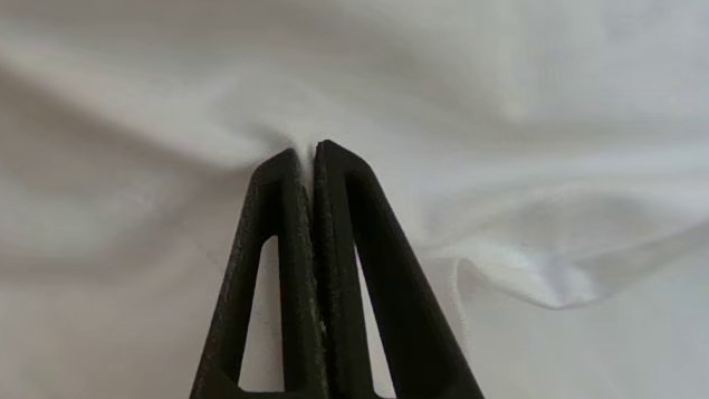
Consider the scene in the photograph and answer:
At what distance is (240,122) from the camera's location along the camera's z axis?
5.60 inches

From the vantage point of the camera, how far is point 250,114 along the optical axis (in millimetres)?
142

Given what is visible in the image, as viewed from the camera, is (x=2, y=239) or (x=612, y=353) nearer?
(x=2, y=239)

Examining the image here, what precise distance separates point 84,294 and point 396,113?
8.0 centimetres

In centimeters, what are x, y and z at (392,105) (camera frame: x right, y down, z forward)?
(0.7, -1.9, 15.0)

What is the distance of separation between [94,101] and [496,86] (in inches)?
3.18

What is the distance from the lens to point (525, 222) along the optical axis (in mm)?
160

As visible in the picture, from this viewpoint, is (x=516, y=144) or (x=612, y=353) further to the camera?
(x=612, y=353)

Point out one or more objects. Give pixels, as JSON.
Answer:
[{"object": "duvet", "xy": [198, 16]}]

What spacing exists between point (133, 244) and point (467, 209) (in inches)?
2.81

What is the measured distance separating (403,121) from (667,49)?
0.055 metres

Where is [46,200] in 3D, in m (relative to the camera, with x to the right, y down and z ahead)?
(-0.067, 0.000, 0.151)

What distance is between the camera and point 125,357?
155 millimetres

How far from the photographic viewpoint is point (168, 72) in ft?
0.453

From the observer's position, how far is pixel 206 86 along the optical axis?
139mm

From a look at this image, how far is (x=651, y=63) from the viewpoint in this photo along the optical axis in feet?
0.516

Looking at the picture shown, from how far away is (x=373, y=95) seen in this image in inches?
5.83
